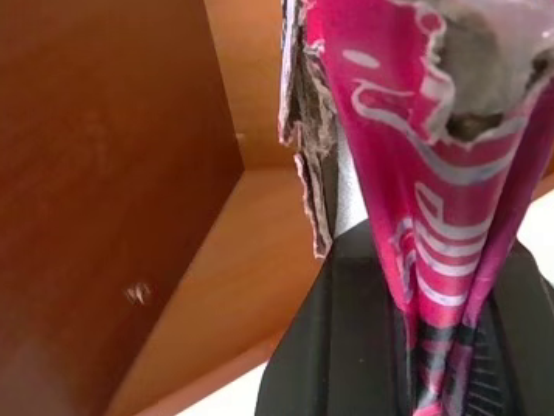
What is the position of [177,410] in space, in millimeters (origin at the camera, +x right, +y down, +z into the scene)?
(-31, 64, 202)

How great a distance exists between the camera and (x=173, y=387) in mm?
210

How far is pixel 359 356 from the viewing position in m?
0.063

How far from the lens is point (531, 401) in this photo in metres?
0.058

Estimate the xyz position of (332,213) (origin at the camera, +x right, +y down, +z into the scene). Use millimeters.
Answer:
(9, 1, 92)

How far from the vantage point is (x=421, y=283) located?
0.214ft

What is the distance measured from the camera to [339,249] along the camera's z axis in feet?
0.251

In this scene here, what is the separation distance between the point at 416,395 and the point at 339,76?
42 mm

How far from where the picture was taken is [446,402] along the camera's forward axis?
77 mm

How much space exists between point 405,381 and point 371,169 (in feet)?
0.071

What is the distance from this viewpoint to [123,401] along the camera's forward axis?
20.8 cm

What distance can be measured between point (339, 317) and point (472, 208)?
0.020m

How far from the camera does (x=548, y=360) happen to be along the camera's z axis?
0.062 metres

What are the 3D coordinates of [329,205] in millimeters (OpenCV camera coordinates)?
(8, 0, 92)

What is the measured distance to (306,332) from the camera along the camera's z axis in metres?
0.067
